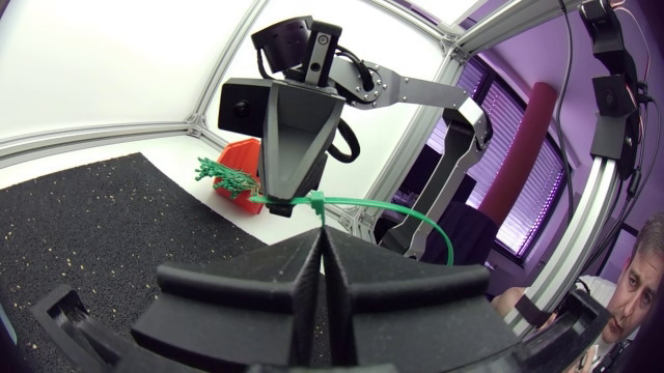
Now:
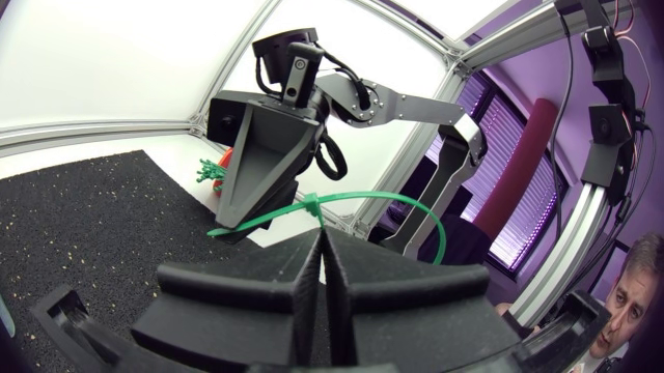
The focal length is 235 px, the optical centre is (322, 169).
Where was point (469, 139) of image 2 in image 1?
[474, 122]
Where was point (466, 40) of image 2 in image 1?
[461, 25]
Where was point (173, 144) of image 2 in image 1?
[171, 145]
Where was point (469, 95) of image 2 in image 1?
[467, 82]
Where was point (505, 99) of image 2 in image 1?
[504, 85]
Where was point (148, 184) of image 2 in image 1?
[147, 186]
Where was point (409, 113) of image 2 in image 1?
[412, 96]
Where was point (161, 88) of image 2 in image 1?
[156, 90]
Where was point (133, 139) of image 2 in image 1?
[130, 142]
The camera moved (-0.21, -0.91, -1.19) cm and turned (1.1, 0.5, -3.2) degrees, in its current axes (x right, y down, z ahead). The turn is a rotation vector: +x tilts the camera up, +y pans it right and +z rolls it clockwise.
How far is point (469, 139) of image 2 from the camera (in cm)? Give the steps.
In image 1: (474, 122)
Lens distortion: too large to triangulate
Depth by eye ≈ 34.9 cm
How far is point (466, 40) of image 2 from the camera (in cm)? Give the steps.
In image 1: (461, 25)
Lens distortion: too large to triangulate
Depth by eye ≈ 61.3 cm
